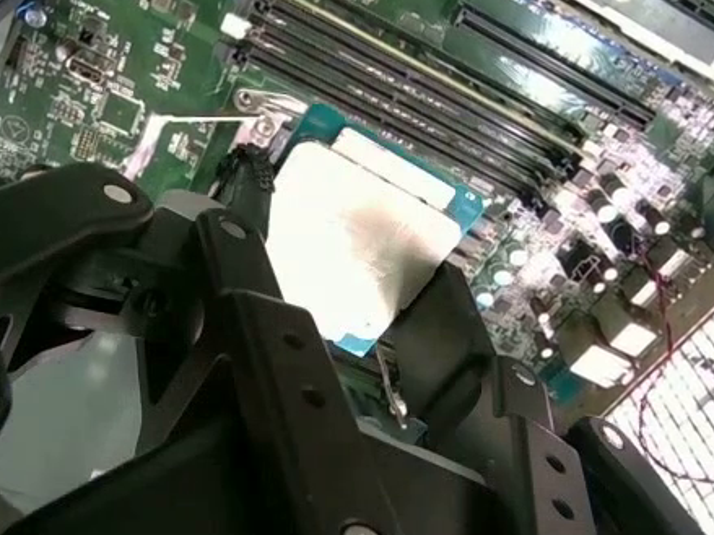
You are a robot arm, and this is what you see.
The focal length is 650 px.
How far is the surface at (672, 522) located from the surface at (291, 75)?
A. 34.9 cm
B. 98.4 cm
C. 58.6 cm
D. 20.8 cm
D

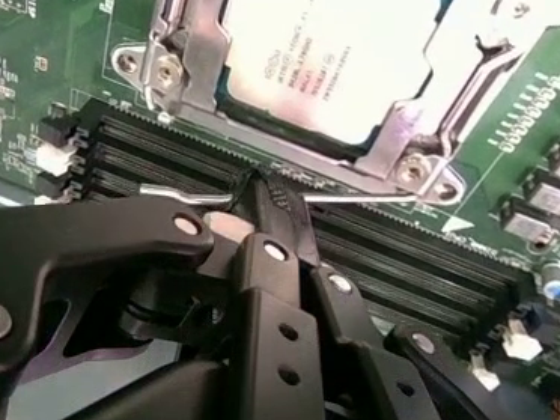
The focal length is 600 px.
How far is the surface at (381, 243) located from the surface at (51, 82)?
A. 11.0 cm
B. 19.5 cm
A

